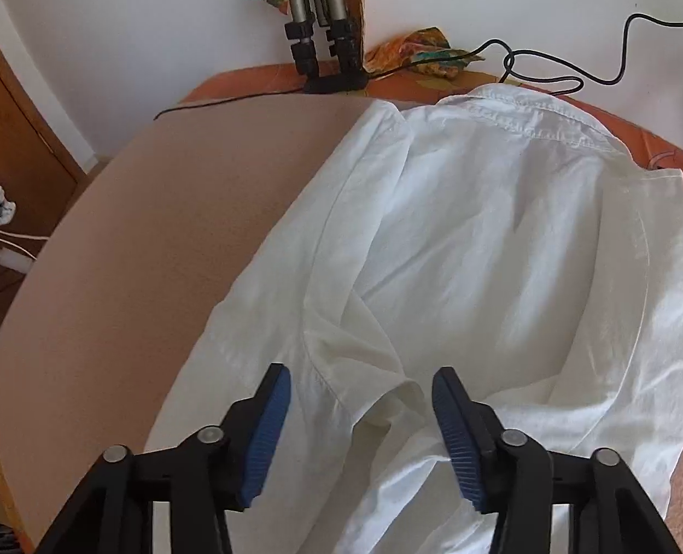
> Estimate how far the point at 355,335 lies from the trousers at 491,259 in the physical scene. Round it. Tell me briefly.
About 0.08 m apart.
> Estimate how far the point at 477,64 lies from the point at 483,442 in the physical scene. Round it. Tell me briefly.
About 0.34 m apart.
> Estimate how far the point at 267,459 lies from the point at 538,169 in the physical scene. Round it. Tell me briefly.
About 0.21 m apart.
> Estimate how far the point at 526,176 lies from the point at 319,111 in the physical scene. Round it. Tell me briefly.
About 0.19 m apart.
